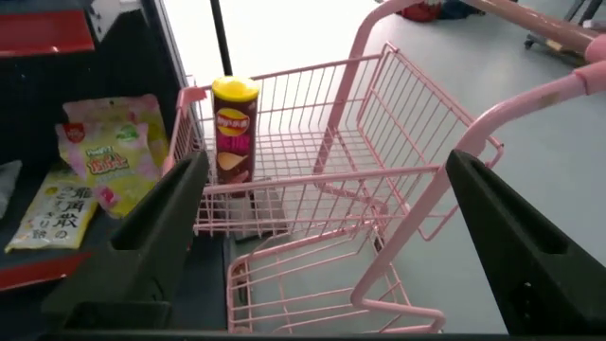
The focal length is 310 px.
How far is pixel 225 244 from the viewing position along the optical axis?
1.067 metres

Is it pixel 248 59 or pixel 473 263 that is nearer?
pixel 473 263

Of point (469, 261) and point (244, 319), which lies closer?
point (244, 319)

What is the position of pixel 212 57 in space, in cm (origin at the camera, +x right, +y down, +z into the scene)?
(-67.8, -85.4, 234.4)

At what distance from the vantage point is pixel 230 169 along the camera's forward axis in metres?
0.518

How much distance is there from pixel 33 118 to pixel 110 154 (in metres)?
0.291

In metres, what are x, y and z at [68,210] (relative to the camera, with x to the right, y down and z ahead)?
(-0.482, 0.084, 0.638)

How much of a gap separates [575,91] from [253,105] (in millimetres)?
396

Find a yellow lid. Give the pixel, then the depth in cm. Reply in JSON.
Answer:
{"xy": [235, 89], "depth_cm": 44.3}

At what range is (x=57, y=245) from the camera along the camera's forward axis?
594 millimetres

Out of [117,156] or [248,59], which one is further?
[248,59]

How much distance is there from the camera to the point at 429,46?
2.741 metres

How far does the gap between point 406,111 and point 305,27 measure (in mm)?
1528

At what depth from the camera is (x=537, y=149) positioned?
176.1 centimetres

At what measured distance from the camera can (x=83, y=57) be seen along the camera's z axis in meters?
0.644

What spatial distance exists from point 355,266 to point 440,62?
211.3cm

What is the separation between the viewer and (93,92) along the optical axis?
693mm

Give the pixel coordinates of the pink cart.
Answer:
(398, 123)

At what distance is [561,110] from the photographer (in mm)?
2020
